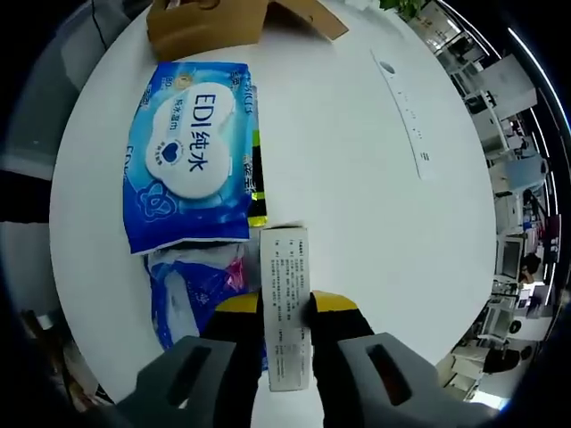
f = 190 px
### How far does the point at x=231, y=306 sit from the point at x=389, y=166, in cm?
24

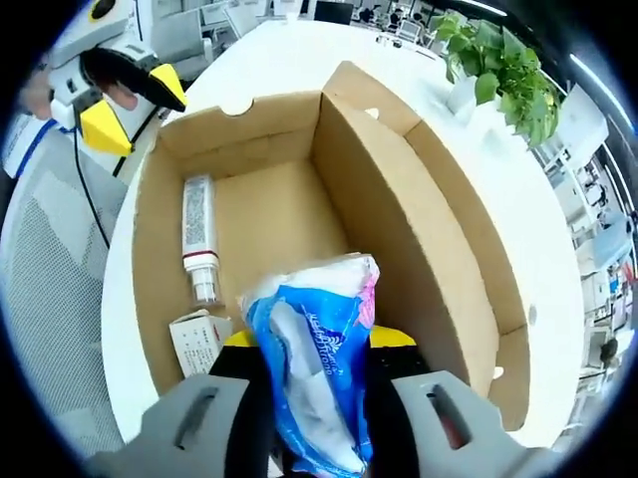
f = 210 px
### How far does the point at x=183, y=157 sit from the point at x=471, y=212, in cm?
30

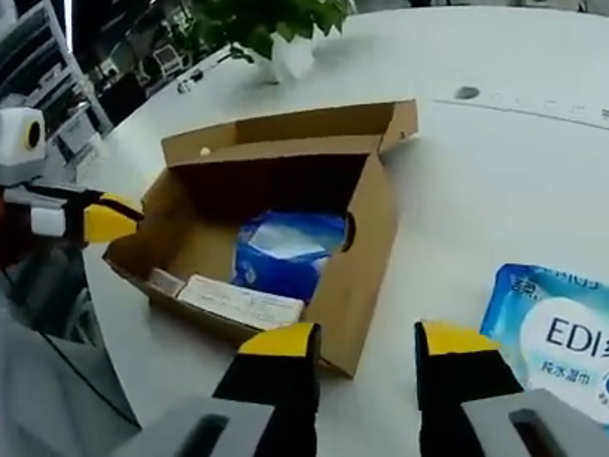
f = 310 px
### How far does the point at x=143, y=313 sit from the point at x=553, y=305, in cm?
43

